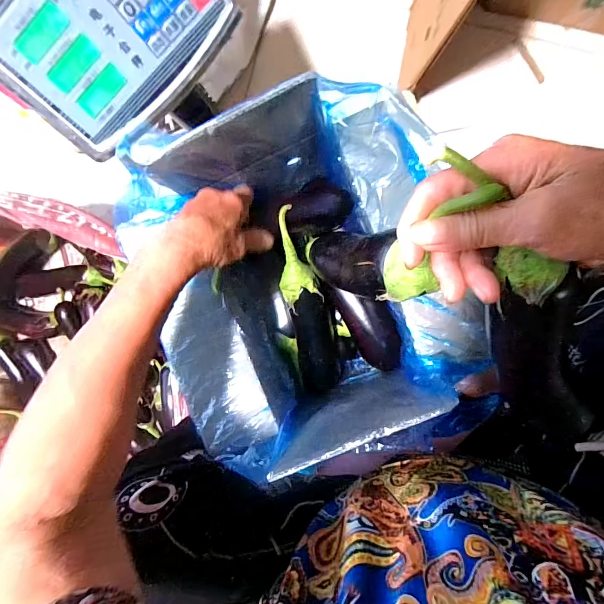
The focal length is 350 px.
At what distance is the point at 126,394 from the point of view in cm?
24.9

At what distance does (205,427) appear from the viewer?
1.277 feet

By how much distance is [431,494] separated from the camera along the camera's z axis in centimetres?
31.1

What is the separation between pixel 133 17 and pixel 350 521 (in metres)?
0.53

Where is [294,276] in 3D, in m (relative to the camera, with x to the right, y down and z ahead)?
(-0.009, -0.028, 0.410)

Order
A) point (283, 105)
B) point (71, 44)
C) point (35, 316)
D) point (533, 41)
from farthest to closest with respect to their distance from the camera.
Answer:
1. point (35, 316)
2. point (533, 41)
3. point (71, 44)
4. point (283, 105)

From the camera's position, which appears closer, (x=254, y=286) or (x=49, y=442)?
(x=49, y=442)

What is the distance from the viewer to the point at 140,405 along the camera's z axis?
69.9 centimetres

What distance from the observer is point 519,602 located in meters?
0.19

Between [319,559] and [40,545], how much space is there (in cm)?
20.6

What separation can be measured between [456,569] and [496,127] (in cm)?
69.0

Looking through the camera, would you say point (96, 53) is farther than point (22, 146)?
No

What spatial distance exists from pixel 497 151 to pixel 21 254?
866 millimetres

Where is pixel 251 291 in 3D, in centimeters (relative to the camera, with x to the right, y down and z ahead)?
(-6.3, -1.2, 44.4)

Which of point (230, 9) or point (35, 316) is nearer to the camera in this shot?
point (230, 9)

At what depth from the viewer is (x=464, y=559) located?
9.33 inches

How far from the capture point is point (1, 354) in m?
0.77

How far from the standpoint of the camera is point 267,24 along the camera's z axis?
67.3 cm

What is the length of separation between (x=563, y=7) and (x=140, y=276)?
29.49 inches

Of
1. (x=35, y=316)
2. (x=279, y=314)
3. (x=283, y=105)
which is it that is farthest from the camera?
(x=35, y=316)

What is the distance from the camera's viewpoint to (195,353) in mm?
393

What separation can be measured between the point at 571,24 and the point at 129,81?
0.69 metres

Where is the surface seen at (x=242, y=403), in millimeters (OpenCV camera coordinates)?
(-67, 116, 389)
